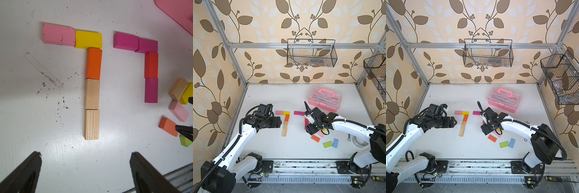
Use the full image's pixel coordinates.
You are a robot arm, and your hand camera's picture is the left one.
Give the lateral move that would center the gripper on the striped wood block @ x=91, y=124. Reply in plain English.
The TCP must translate sideways to align with the striped wood block @ x=91, y=124, by 1.1 cm right.

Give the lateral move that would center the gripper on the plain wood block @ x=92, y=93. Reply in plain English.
The TCP must translate sideways to align with the plain wood block @ x=92, y=93, by 1.2 cm right.

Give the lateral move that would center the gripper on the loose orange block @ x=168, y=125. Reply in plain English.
The TCP must translate sideways to align with the loose orange block @ x=168, y=125, by 21.9 cm right.

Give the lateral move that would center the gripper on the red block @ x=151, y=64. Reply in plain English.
The TCP must translate sideways to align with the red block @ x=151, y=64, by 16.2 cm right.

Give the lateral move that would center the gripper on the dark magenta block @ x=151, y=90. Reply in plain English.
The TCP must translate sideways to align with the dark magenta block @ x=151, y=90, by 16.2 cm right.

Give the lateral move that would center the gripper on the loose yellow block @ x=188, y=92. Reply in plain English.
The TCP must translate sideways to align with the loose yellow block @ x=188, y=92, by 29.4 cm right.

